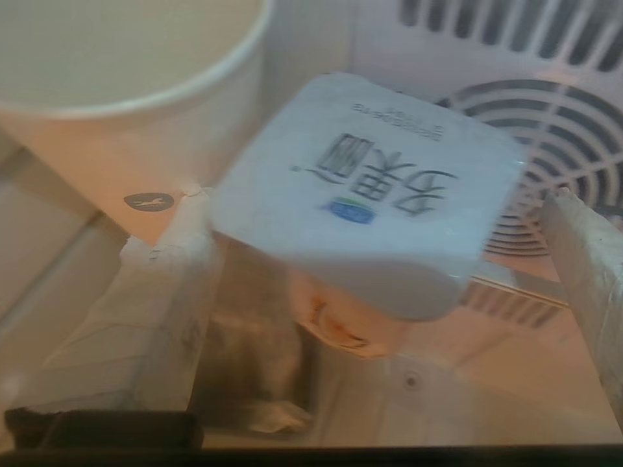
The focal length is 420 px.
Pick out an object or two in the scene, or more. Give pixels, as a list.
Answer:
- plain white paper cup (97, 97)

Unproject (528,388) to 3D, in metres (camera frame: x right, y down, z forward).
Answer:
(0.138, 0.099, 0.257)

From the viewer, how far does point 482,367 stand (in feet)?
0.853

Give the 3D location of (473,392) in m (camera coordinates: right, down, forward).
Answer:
(0.106, 0.104, 0.268)

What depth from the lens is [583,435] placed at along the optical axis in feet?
0.816

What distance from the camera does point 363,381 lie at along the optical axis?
27.9 cm

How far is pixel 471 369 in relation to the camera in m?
0.267

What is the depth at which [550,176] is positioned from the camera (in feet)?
0.446

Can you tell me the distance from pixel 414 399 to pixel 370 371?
3.3cm

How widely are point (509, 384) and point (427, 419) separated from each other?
58mm

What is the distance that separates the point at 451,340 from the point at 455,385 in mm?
40

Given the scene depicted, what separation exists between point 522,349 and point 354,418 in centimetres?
11.2

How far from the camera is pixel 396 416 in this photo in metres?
0.264

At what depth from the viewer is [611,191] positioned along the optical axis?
13.2 centimetres

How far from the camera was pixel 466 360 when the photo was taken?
261 millimetres
